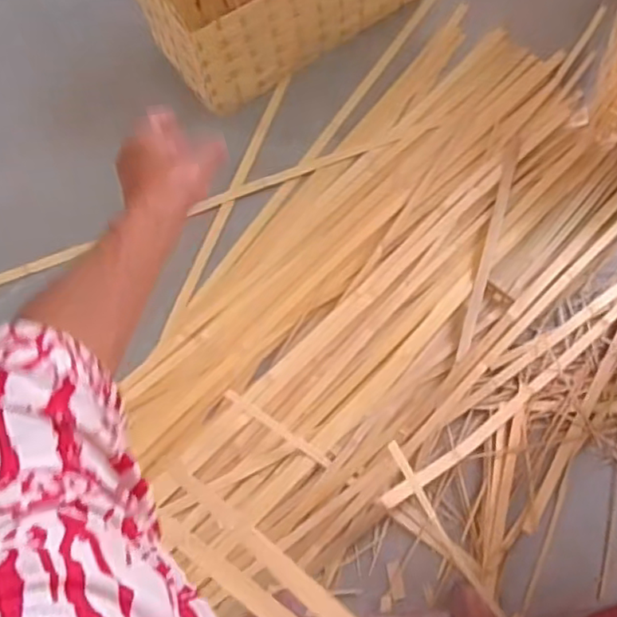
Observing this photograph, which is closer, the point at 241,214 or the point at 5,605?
the point at 5,605

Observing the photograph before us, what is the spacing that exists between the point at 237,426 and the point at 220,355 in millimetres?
113

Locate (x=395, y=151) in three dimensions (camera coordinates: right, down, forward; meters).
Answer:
(0.144, -0.252, 0.954)

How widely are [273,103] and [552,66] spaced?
18.77 inches

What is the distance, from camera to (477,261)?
845mm

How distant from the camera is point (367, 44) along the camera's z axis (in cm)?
111.1

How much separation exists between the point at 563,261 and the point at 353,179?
0.352 metres

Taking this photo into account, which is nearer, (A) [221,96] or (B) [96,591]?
(B) [96,591]

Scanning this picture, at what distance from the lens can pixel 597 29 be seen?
96.4 cm

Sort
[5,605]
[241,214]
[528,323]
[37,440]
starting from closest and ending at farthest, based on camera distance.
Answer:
[5,605], [37,440], [528,323], [241,214]

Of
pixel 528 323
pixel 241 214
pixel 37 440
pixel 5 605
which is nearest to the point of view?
pixel 5 605

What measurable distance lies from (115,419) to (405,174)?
2.305ft

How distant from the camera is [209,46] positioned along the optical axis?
87.5 cm

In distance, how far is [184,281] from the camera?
0.931 meters

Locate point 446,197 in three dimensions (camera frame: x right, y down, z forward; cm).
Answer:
(21.5, -17.2, 90.2)

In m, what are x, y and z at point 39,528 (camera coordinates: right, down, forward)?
(-0.102, 0.085, 0.242)

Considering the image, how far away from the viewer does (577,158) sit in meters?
0.893

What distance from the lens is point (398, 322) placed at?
83.6cm

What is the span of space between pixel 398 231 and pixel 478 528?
0.442 metres

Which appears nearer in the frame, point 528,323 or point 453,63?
point 528,323

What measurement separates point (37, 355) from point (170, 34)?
0.756 meters

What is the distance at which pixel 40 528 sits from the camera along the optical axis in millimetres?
242

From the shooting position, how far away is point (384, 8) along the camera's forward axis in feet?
3.342
